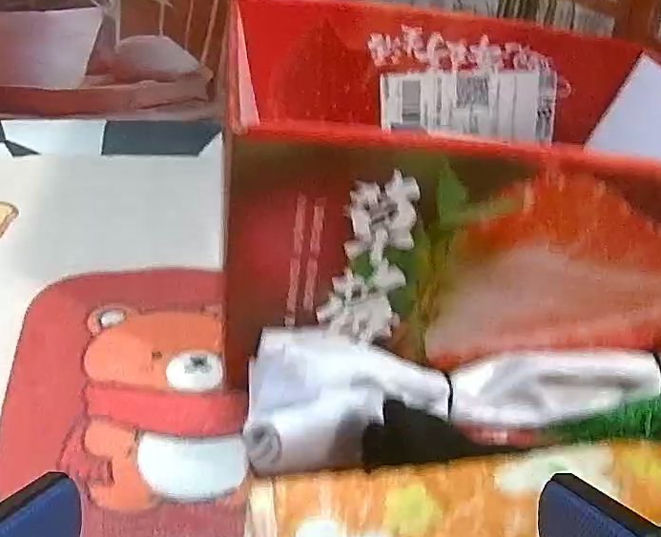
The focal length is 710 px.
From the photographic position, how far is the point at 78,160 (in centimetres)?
50.0

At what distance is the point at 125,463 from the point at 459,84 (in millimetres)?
340

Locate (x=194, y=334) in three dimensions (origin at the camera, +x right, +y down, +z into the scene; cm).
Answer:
(-6.8, 3.3, 35.3)

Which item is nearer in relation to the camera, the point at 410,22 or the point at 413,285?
the point at 413,285

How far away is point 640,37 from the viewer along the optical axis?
28.99 inches

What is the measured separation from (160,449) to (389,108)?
0.295 m

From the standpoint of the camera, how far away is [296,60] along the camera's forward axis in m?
0.464

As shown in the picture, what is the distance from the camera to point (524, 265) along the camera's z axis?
302 millimetres

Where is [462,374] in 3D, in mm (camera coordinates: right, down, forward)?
(61, 48, 323)

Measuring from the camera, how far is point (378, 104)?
0.486 meters

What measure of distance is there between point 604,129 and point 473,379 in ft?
0.917

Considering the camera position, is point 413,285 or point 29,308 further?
point 29,308

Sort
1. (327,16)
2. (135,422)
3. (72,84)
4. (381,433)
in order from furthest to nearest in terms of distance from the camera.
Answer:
(72,84), (327,16), (135,422), (381,433)

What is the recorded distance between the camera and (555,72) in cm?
48.6

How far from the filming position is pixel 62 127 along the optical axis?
556mm

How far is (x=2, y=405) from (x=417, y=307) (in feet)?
0.628

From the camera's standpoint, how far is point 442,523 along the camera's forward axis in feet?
0.677

